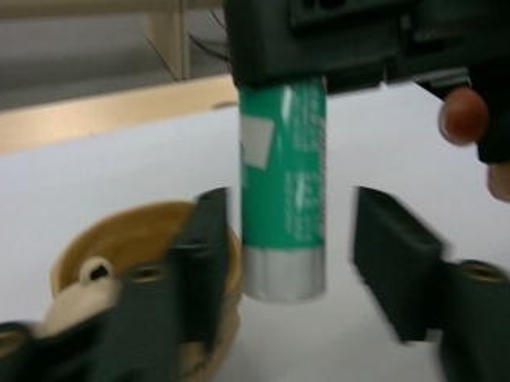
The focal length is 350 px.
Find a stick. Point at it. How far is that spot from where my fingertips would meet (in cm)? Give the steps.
Where the fingertips would meet: pixel (293, 214), depth ≈ 11.4 cm
Stick: pixel (282, 187), depth ≈ 9.1 cm
Ahead = object depth - fingertip depth = 9.1 - 11.4 = -2.3 cm
Right of the fingertips ≈ -0.5 cm
Down from the fingertips ≈ -0.9 cm
Total distance = √(ahead² + right² + down²) = √((-2.3)² + (-0.5)² + (-0.9)²) = 2.5 cm
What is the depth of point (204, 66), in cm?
179.9
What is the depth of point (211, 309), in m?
0.074
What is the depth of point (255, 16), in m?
0.079
